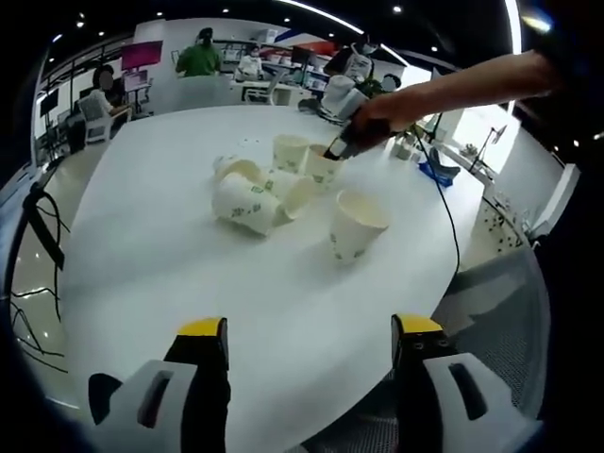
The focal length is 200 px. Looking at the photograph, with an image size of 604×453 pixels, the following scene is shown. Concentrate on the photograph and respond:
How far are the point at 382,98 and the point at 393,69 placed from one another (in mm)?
5919

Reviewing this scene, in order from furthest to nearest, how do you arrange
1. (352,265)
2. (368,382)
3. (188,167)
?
(188,167) → (352,265) → (368,382)

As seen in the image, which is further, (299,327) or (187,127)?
(187,127)

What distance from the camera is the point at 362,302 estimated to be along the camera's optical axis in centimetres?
24.2

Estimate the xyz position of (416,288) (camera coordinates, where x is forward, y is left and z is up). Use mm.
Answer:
(276, -175, -100)

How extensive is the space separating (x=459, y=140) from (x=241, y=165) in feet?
16.889

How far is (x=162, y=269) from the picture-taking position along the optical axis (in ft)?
0.666

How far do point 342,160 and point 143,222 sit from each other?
1.202 feet

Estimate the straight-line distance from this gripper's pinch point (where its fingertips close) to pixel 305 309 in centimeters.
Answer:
10.7

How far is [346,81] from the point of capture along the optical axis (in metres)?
0.270

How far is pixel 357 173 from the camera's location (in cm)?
52.4

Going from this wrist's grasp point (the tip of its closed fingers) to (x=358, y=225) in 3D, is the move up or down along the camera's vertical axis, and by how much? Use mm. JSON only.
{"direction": "up", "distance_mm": 51}

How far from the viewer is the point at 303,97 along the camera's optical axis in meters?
2.783

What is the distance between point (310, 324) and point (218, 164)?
29.2 centimetres

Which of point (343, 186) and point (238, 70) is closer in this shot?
point (343, 186)

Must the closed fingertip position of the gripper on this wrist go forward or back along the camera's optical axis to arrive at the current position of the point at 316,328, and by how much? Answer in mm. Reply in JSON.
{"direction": "forward", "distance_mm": 80}

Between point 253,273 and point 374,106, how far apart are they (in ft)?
1.019

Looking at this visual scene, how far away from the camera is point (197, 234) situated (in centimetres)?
25.8

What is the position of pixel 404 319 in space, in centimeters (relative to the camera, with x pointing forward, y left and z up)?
(9.5, -5.5, -5.3)

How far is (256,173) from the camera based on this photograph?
1.039ft

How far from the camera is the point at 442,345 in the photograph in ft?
0.211

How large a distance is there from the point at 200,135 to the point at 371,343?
2.205 feet

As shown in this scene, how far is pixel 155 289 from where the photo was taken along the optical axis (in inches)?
7.13

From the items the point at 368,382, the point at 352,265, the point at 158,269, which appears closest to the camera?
the point at 368,382

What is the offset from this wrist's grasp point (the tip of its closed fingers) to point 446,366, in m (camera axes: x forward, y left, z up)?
(-0.075, -0.057, -0.005)

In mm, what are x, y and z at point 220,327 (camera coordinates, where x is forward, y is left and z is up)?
(89, 46, -54)
